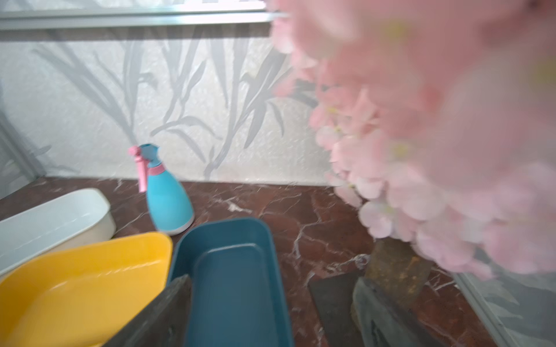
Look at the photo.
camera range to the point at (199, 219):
46.4 centimeters
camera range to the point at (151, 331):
6.4 centimeters
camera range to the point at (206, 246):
38.6 centimeters
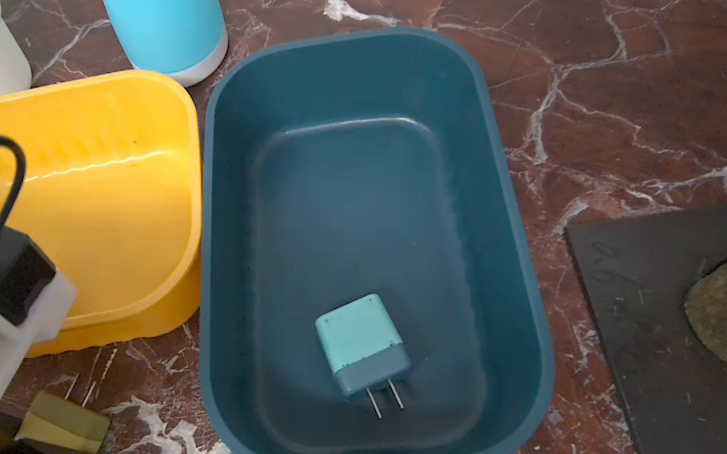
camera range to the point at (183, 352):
28.6 centimeters
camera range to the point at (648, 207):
34.0 centimeters
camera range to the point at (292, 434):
26.0 centimeters
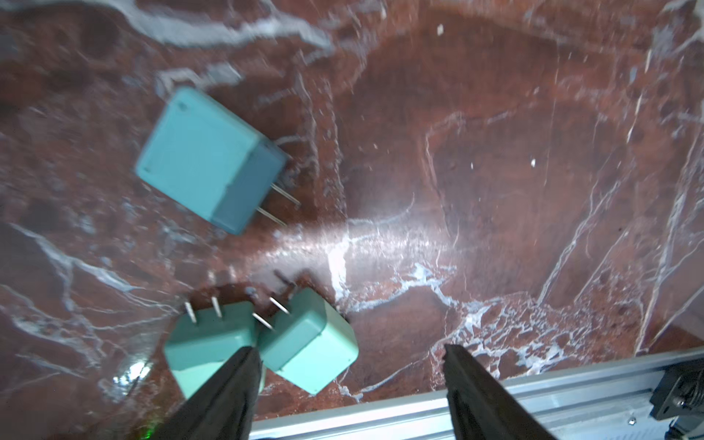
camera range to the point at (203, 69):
11.1 centimeters
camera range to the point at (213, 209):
10.4 centimeters
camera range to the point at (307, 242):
14.6 centimeters
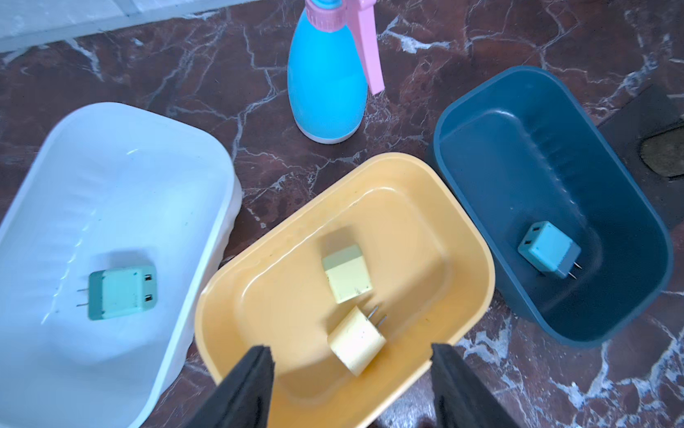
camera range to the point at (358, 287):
27.0 centimeters
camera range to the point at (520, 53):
35.2 centimeters
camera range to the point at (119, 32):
32.9 centimeters
